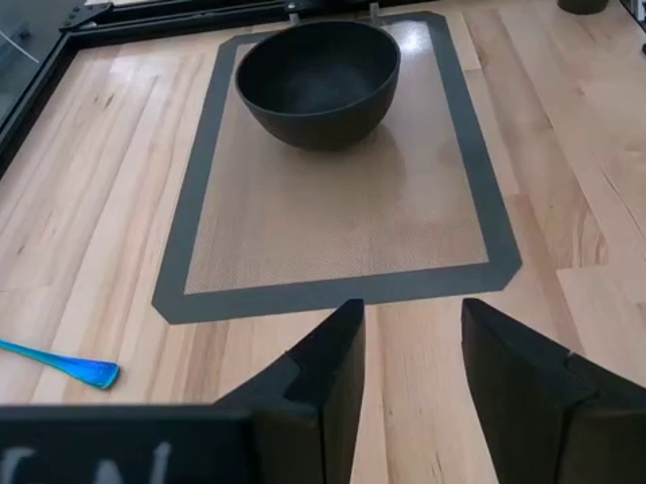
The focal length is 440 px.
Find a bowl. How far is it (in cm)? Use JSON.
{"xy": [319, 81], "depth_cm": 45.3}
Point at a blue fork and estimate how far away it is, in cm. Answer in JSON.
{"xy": [30, 352], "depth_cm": 32.8}
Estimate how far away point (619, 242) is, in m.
0.34
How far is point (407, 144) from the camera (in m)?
0.43
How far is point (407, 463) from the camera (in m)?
0.27
